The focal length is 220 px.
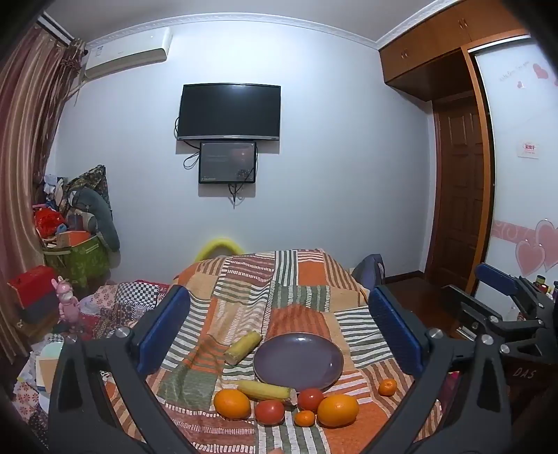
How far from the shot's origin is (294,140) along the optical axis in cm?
152.1

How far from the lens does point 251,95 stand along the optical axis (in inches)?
52.14

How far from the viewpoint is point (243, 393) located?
29.6 centimetres

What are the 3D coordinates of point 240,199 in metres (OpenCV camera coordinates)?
(-0.283, -0.189, 1.523)

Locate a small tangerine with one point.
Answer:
(304,418)

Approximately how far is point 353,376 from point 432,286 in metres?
2.153

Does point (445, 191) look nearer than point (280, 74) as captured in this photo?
No

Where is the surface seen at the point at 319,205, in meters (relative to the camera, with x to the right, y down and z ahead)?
(0.314, -0.159, 1.660)

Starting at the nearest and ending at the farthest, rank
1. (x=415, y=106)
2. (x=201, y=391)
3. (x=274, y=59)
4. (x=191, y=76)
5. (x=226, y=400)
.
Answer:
(x=226, y=400), (x=201, y=391), (x=191, y=76), (x=274, y=59), (x=415, y=106)

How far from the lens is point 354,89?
1529 millimetres

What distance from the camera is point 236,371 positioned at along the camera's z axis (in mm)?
371

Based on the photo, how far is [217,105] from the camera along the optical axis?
4.226 feet

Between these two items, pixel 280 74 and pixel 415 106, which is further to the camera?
pixel 415 106

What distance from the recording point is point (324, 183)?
1634 mm

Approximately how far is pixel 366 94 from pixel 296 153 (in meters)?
0.919

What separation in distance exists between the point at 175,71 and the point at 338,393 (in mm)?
2003

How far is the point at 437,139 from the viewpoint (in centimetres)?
169.2

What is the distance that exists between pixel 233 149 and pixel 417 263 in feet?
7.331
